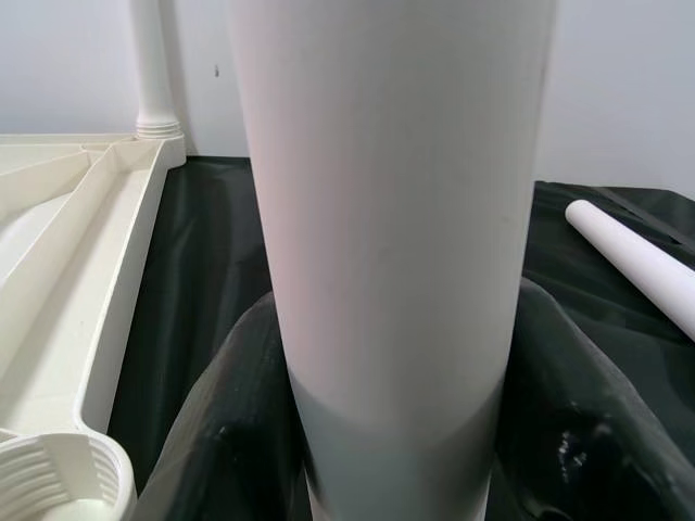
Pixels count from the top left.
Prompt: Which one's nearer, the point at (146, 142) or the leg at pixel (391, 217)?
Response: The closer one is the leg at pixel (391, 217).

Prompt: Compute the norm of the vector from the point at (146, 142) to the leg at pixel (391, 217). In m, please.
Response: About 0.528 meters, straight-line.

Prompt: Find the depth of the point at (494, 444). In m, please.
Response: 0.068 meters.

